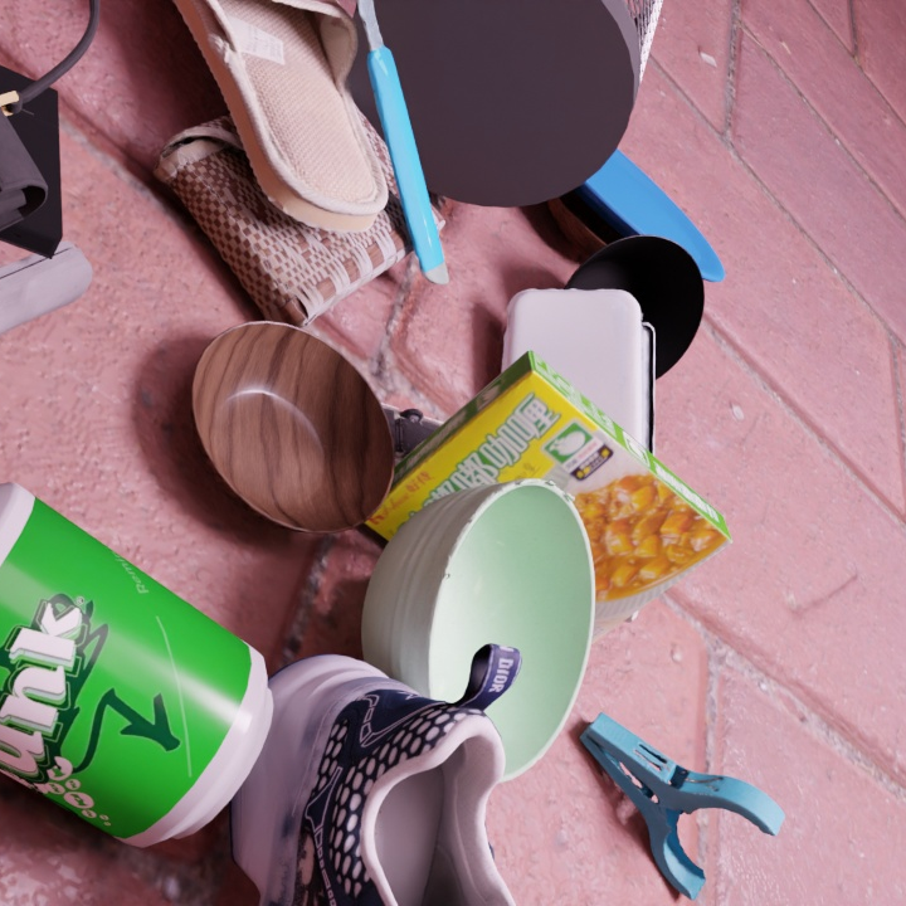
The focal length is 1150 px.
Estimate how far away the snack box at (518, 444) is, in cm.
64.5
